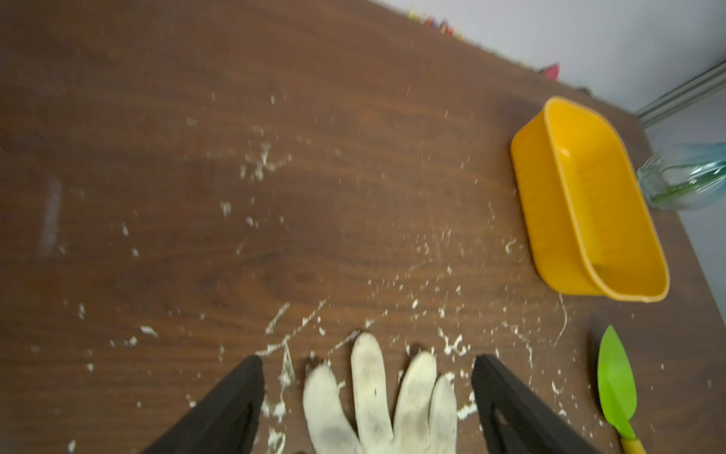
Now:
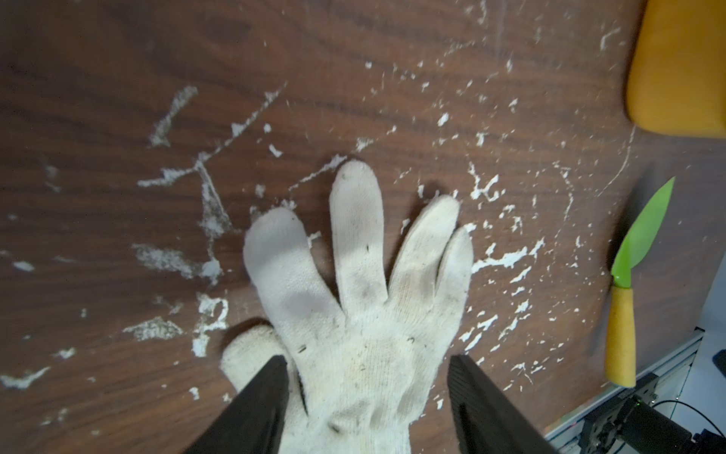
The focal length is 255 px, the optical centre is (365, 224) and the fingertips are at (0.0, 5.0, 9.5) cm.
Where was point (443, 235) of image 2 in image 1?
[429, 382]
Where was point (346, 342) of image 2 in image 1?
out of view
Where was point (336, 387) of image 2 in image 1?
out of view
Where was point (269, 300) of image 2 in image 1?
[314, 432]
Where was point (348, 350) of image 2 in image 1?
out of view
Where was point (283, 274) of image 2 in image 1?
[322, 413]
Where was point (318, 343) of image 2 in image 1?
out of view
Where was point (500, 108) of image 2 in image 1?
[450, 293]
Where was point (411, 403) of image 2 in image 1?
out of view
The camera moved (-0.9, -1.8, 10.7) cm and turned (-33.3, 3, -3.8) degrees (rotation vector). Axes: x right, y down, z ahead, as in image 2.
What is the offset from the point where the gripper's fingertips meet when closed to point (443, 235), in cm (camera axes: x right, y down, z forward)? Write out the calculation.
Same point in image 1: (429, 382)
Lens distortion: small
Without the rotation = (429, 382) rotated by (33.3, -3, 3.8) degrees = (402, 219)
Shift in x = 402 − 443 = -41 px
Pixels from centre = 402 − 365 = 37 px
Depth = (focal length × move right − pixels from centre × move ahead) ÷ shift = (255 × (-0.9) − 37 × 10.7) ÷ (-41) = (-229.5 − 395.9) ÷ (-41) = -625.4 ÷ (-41) = 15.3 cm
Right of the camera = (x − centre x) × depth ÷ focal length = (443 − 365) × 15.3 ÷ 255 = 4.7 cm
Down from the camera = (y − centre y) × depth ÷ focal length = (235 − 224) × 15.3 ÷ 255 = 0.7 cm
From the fingertips = (right, down, depth) − fingertips = (4.7, 0.7, 15.3) − (0.0, 5.0, 9.5) = (4.7, -4.3, 5.8) cm
Between the fingers? no
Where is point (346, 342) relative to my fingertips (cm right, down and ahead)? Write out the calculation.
Same point in image 1: out of view, so can't triangulate
Estimated depth ≈ 13.9 cm
Right of the camera ≈ -1.0 cm
Down from the camera ≈ 6.0 cm
From the fingertips = (right, down, depth) − fingertips = (-1.0, 6.0, 13.9) − (0.0, 5.0, 9.5) = (-1.0, 1.0, 4.4) cm
Between the fingers? no
